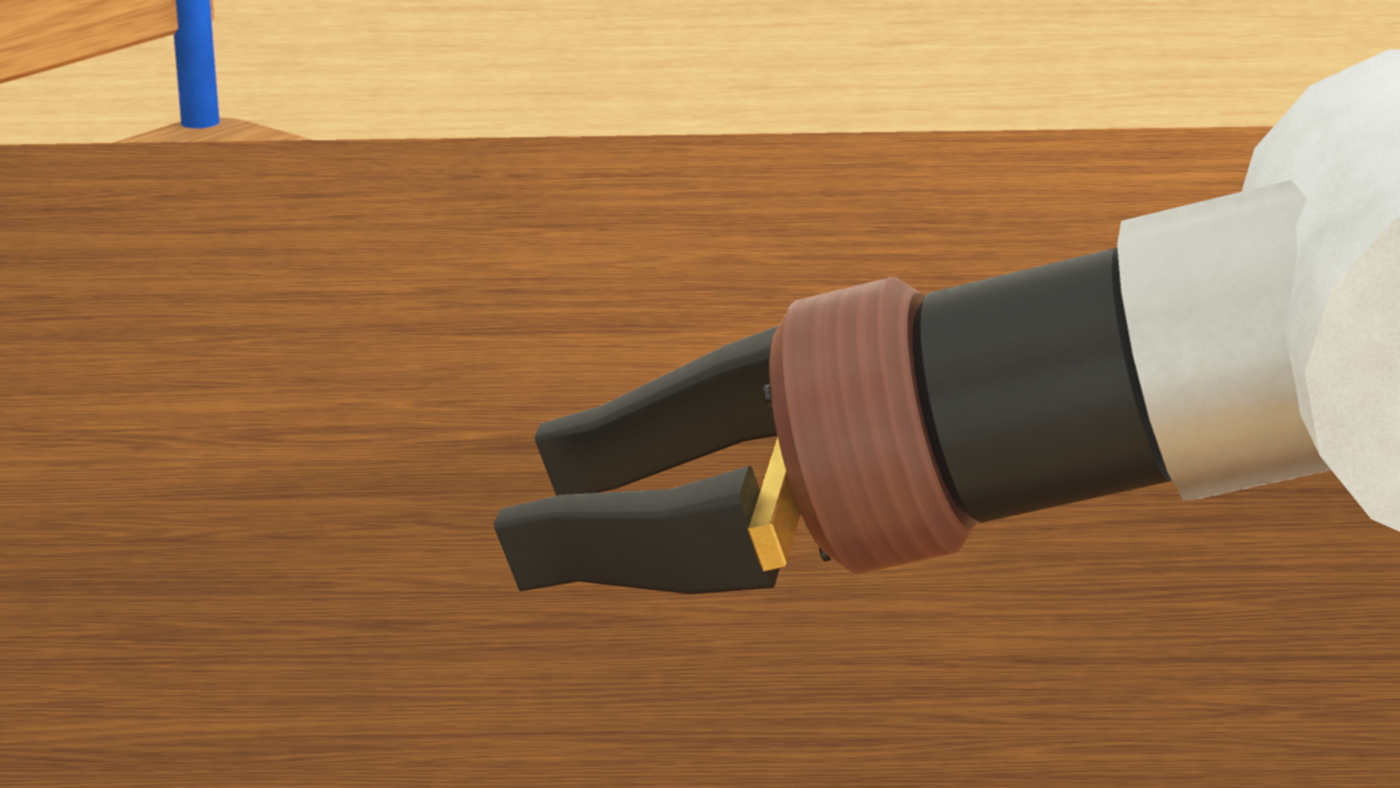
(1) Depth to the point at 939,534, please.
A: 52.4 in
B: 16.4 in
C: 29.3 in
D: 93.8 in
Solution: C
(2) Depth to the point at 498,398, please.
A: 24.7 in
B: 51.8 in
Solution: B
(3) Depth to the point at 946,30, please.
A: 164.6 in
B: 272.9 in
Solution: A
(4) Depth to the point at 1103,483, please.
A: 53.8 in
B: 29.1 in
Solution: B
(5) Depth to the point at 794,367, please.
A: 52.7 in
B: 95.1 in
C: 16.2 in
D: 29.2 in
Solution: D
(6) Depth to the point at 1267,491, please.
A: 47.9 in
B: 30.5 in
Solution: A
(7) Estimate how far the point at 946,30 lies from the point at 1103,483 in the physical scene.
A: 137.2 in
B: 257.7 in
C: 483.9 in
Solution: A
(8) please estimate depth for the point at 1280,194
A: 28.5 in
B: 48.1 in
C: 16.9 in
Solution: A
